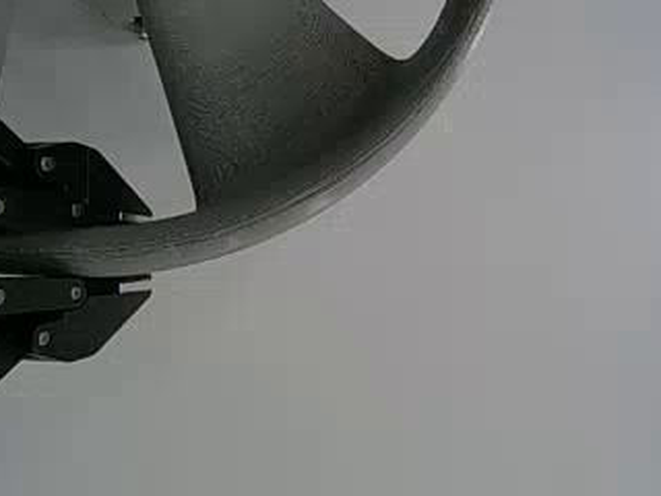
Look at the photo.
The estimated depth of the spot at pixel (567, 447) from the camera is 30.2 cm.
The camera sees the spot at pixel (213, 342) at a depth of 25.9 cm.
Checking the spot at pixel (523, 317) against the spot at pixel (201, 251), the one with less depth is the spot at pixel (201, 251).
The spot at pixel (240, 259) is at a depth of 26.3 cm.
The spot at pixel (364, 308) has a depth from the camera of 27.7 cm.
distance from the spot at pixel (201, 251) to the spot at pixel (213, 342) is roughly 15.1 cm
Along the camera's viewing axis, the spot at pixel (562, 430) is 30.1 cm out.
